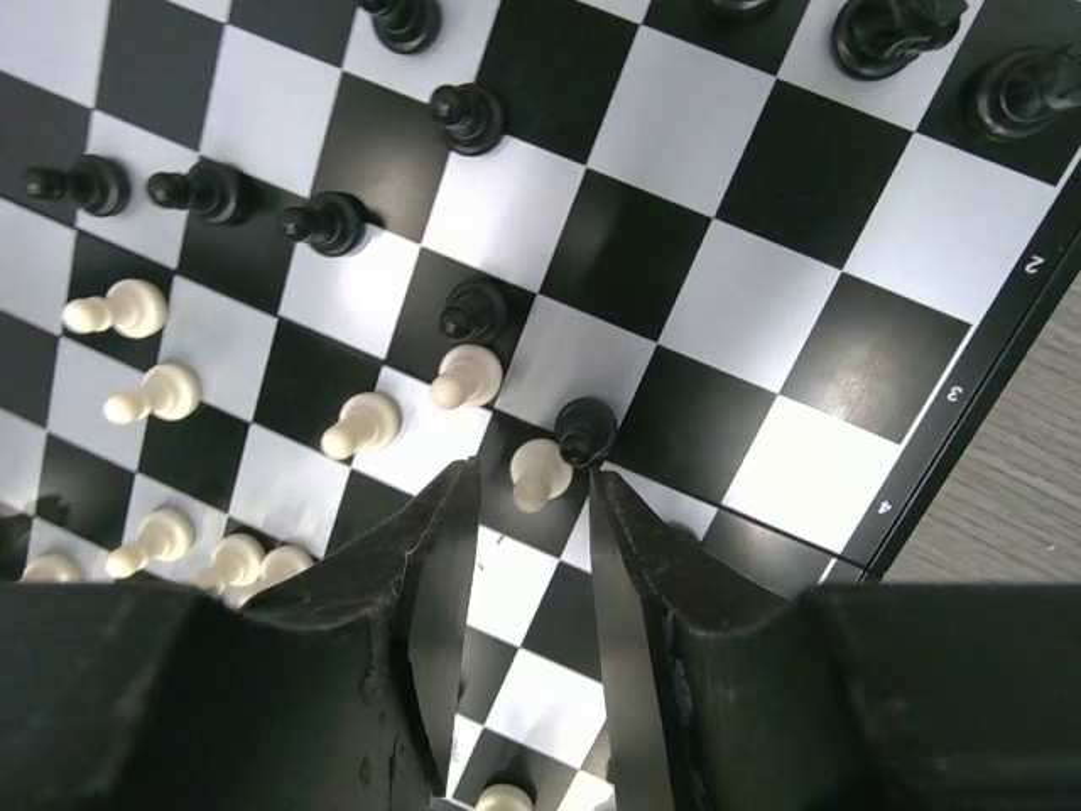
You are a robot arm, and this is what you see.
If you crop this photo from the top edge downward, is the white pawn seen at [132, 308] the last of the two to be cut away, compared with the small cream-white plastic pawn seen at [543, 477]?
no

If the arm on the image's right takes whichever of the two is further right, which does it take, the white pawn seen at [132, 308] or the small cream-white plastic pawn seen at [543, 477]?
the small cream-white plastic pawn

Suppose the photo is turned upside down. Does the white pawn seen at [132, 308] end up nearer the bottom than the small cream-white plastic pawn seen at [543, 477]?
yes

If the aim is to nudge the white pawn seen at [132, 308] so it ends up further from the small cream-white plastic pawn seen at [543, 477], should the gripper contact the white pawn seen at [132, 308] on its left or right side from the camera's perspective?
right

